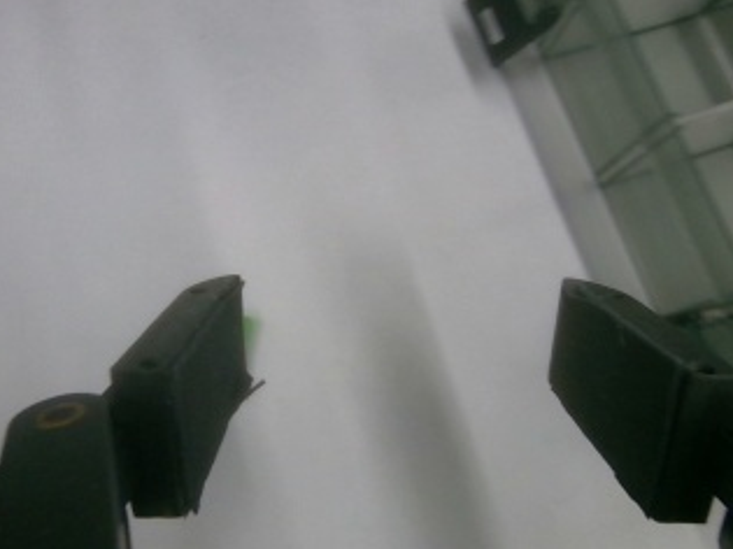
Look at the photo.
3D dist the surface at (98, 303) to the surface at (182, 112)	0.07 m
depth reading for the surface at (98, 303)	0.15 m
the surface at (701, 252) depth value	0.13 m
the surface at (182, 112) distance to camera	0.17 m
